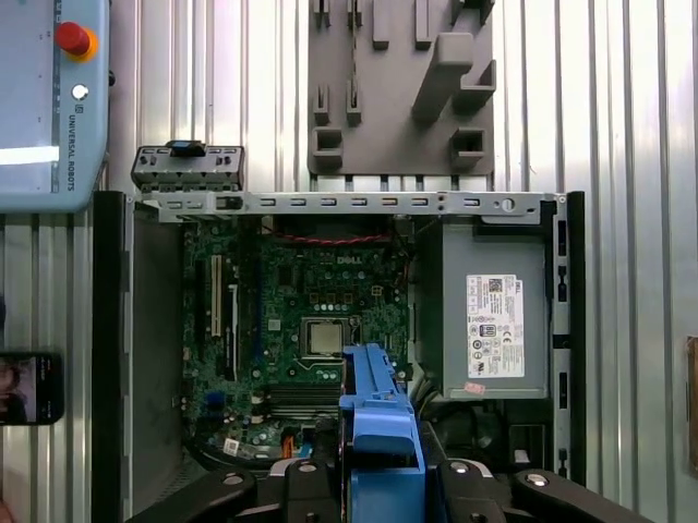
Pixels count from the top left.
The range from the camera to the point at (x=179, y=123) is 49 cm.
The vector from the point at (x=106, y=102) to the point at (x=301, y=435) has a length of 40 cm.
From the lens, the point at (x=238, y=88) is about 49 cm away.
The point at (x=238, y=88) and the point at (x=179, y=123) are 8 cm apart.
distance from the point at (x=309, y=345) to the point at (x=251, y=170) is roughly 21 cm
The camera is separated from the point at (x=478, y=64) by 48 cm.
